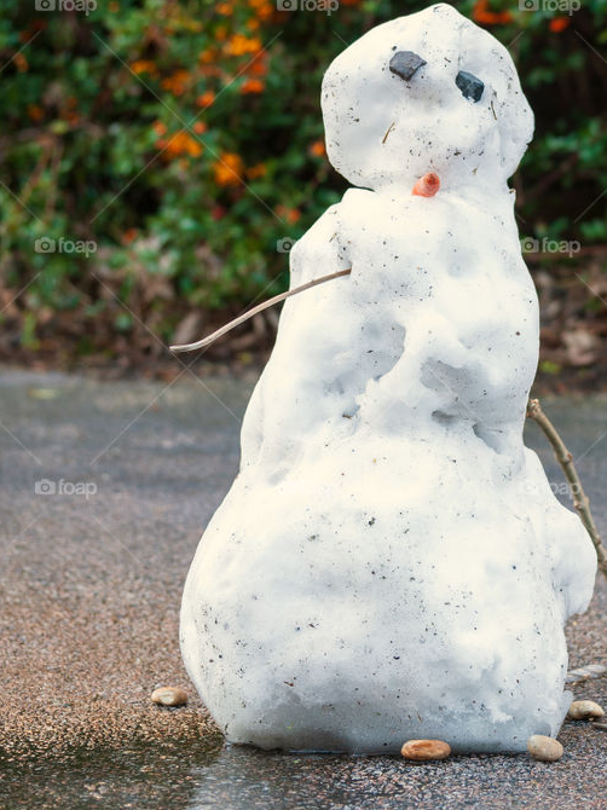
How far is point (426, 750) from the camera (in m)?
2.641
